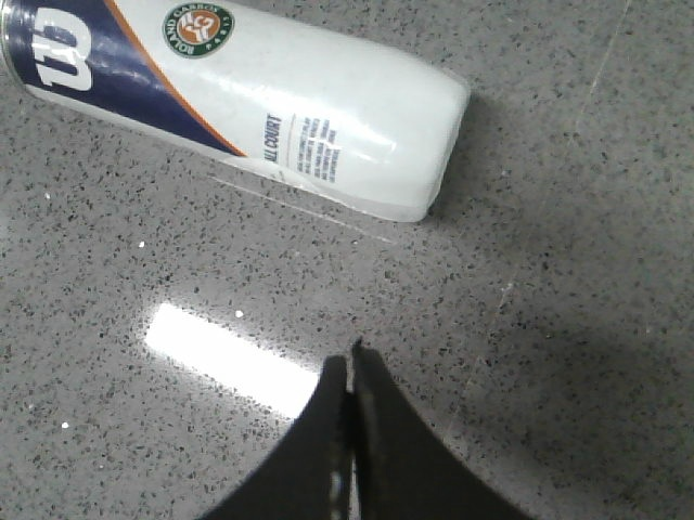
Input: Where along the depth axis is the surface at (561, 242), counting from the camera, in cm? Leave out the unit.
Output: 26.8
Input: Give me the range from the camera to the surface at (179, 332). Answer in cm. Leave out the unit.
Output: 28.5
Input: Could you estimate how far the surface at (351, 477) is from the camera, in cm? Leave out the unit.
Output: 8.5
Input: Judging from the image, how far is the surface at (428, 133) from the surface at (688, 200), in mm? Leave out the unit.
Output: 145
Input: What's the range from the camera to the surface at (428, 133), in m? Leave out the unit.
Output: 0.215
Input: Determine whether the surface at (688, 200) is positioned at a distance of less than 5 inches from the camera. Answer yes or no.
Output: No
